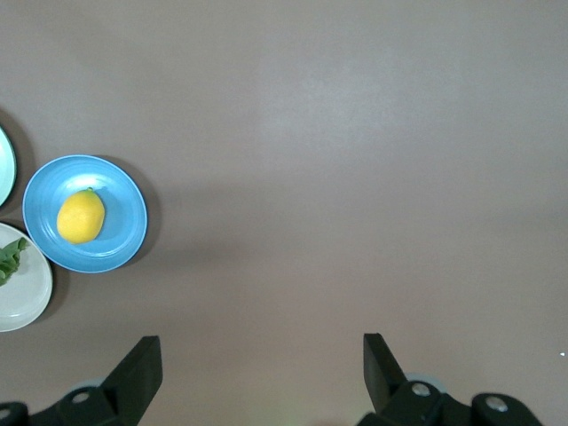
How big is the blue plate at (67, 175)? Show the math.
True size: about 20.3 cm
Opposite edges: (39, 168), (130, 258)
Size in pixels = sqrt((130 - 39)^2 + (258 - 168)^2) = 128 px
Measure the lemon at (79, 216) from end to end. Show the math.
True size: about 7.6 cm
Opposite edges: (69, 196), (91, 240)
Size in pixels = sqrt((91 - 69)^2 + (240 - 196)^2) = 49 px
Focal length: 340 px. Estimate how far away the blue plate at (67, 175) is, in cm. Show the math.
Distance = focal length * true size / size in pixels = 340 * 20.3 / 128 = 53.9 cm
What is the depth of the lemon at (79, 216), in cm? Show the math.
Distance = focal length * true size / size in pixels = 340 * 7.6 / 49 = 52.7 cm
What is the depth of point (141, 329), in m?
0.636
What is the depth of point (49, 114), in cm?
55.8
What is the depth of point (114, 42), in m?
0.540
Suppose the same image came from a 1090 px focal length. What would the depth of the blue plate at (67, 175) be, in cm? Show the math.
Distance = focal length * true size / size in pixels = 1090 * 20.3 / 128 = 172.9 cm
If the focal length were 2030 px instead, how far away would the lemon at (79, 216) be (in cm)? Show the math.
Distance = focal length * true size / size in pixels = 2030 * 7.6 / 49 = 314.9 cm
